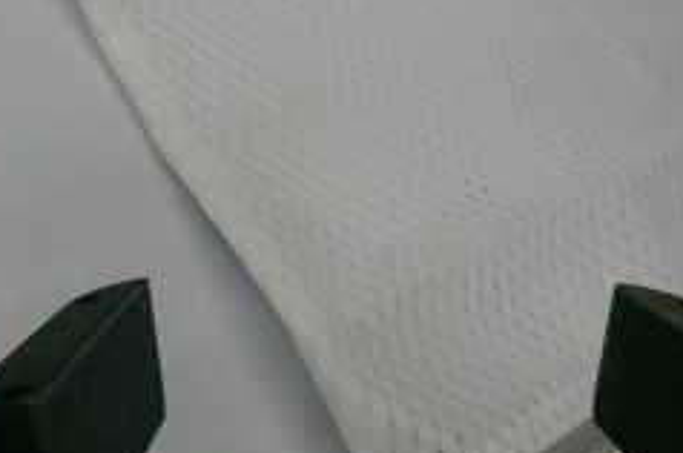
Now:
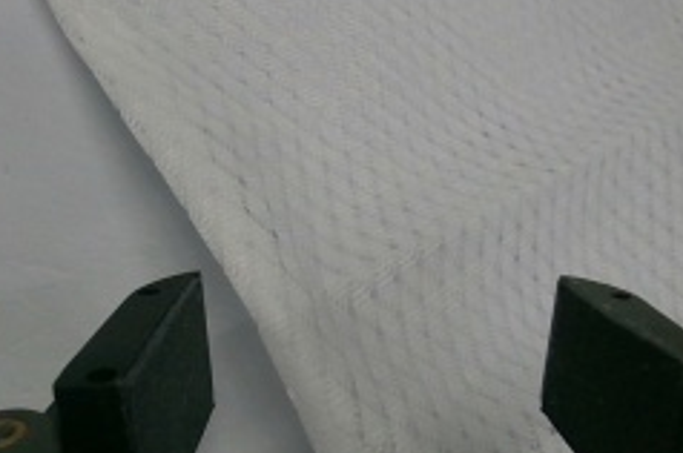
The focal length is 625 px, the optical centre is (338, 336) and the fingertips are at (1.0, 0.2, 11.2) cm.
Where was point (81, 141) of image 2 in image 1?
[171, 220]
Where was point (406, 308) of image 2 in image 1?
[405, 323]
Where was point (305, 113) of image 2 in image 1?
[327, 191]
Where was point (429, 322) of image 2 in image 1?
[426, 333]
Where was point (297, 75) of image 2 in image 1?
[323, 166]
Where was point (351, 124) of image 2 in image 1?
[364, 197]
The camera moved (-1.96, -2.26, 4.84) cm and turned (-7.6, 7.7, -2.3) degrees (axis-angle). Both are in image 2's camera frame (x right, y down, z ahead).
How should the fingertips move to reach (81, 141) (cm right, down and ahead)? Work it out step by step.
In image 1: (171, 220)
Lens distortion: small
Without the rotation = (171, 220) rotated by (7.6, -7.7, 2.3) degrees = (76, 115)
Shift in y = 115 − 141 = -26 px
Pixels from centre = 115 − 336 = -221 px
Depth = (focal length × move down − pixels from centre × move ahead) ÷ shift = (625 × (-2.26) − (-221) × 4.84) ÷ (-26) = (-1412.5 − (-1069.64)) ÷ (-26) = -342.86 ÷ (-26) = 13.2 cm
Right of the camera = (x − centre x) × depth ÷ focal length = (81 − 338) × 13.2 ÷ 625 = -5.4 cm
Down from the camera = (y − centre y) × depth ÷ focal length = (141 − 336) × 13.2 ÷ 625 = -4.1 cm
Offset = (right, down, depth) − fingertips = (-5.4, -4.1, 13.2) − (1.0, 0.2, 11.2) = (-6.4, -4.3, 2.0) cm
Is that point where the fingertips would close? no
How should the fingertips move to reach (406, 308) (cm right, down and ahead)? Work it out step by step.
In image 1: (405, 323)
Lens distortion: small
Without the rotation = (405, 323) rotated by (7.6, -7.7, 2.3) degrees = (323, 241)
Shift in x = 323 − 406 = -83 px
Pixels from centre = 323 − 338 = -15 px
Depth = (focal length × move right − pixels from centre × move ahead) ÷ shift = (625 × (-1.96) − (-15) × 4.84) ÷ (-83) = (-1225 − (-72.6)) ÷ (-83) = -1152.4 ÷ (-83) = 13.9 cm
Right of the camera = (x − centre x) × depth ÷ focal length = (406 − 338) × 13.9 ÷ 625 = 1.5 cm
Down from the camera = (y − centre y) × depth ÷ focal length = (308 − 336) × 13.9 ÷ 625 = -0.6 cm
Offset = (right, down, depth) − fingertips = (1.5, -0.6, 13.9) − (1.0, 0.2, 11.2) = (0.5, -0.8, 2.7) cm
Is that point where the fingertips would close? no
